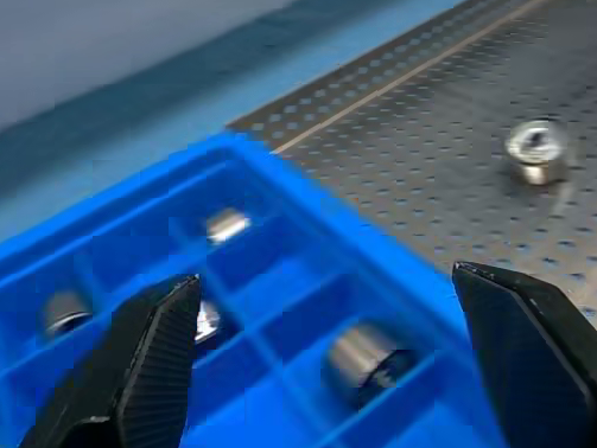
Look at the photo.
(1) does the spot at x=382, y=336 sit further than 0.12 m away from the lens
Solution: yep
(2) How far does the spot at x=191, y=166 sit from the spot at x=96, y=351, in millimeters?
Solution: 213
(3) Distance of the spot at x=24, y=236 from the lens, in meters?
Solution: 0.239
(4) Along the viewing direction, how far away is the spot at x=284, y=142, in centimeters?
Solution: 42.2
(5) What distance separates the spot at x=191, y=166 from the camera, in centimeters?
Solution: 27.4
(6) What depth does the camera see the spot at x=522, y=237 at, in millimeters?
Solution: 283
